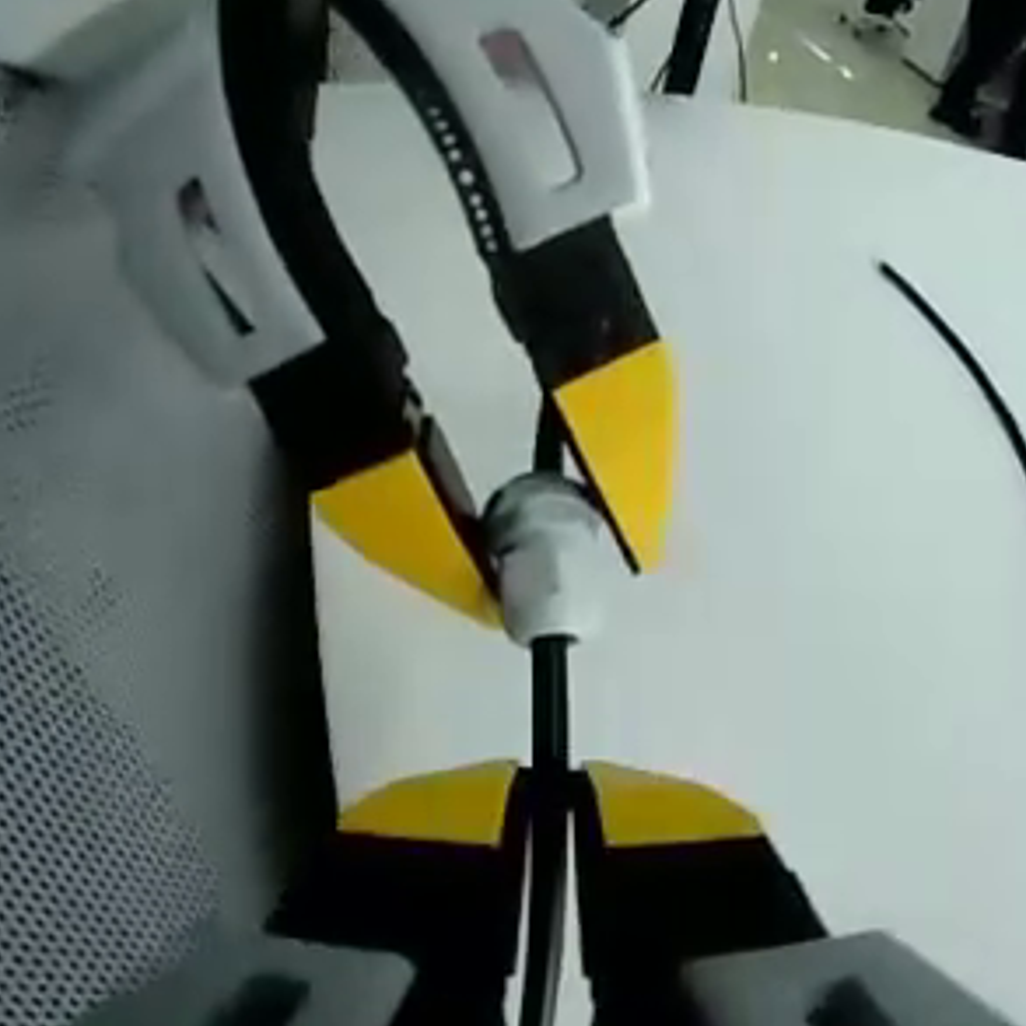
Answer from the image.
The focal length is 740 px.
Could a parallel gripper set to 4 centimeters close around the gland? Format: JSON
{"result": true}

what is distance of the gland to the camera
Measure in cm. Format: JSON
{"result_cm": 12.7}

